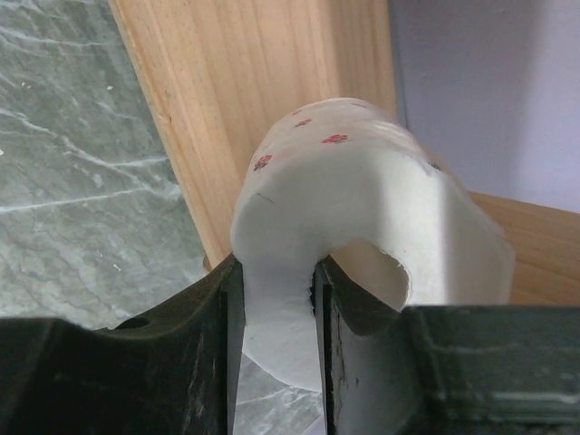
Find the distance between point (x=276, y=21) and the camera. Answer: Its depth is about 0.224 meters.
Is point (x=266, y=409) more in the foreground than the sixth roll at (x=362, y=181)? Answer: no
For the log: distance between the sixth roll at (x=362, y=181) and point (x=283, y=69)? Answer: They're about 0.144 meters apart.
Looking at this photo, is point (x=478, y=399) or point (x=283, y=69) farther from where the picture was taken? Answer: Point (x=283, y=69) is the more distant one.
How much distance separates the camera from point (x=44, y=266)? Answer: Around 0.237 meters.
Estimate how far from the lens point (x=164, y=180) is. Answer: It's roughly 0.272 meters from the lens.
